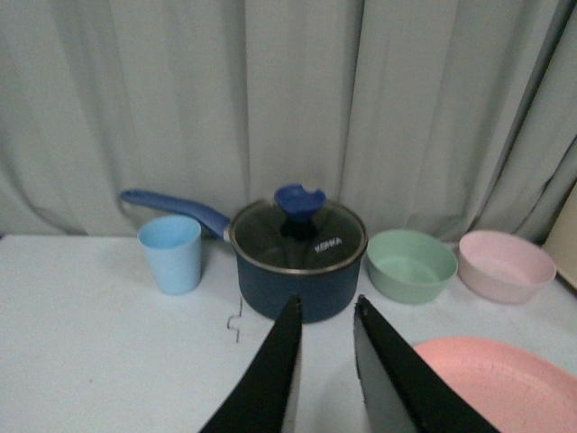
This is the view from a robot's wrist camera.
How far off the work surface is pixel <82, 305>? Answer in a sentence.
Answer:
Measured up from the work surface, pixel <82, 305> is at 0.0 centimeters.
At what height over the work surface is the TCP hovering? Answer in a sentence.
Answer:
The fingertips are 26.3 centimeters off the work surface.
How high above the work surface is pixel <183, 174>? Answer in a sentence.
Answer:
Measured up from the work surface, pixel <183, 174> is at 12.9 centimeters.
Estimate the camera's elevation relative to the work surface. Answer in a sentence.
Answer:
The camera is 33.4 centimeters above the work surface.
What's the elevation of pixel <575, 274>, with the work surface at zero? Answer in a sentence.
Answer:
Relative to the work surface, the height of pixel <575, 274> is 2.5 centimeters.
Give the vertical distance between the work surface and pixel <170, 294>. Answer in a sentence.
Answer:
Relative to the work surface, the height of pixel <170, 294> is 0.0 centimeters.
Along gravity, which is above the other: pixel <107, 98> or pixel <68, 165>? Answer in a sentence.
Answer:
Of pixel <107, 98> and pixel <68, 165>, pixel <107, 98> is higher.
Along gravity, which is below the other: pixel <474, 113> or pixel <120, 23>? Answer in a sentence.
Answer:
The one that's lower is pixel <474, 113>.
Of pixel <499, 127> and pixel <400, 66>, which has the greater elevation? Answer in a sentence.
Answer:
Of pixel <499, 127> and pixel <400, 66>, pixel <400, 66> is higher.
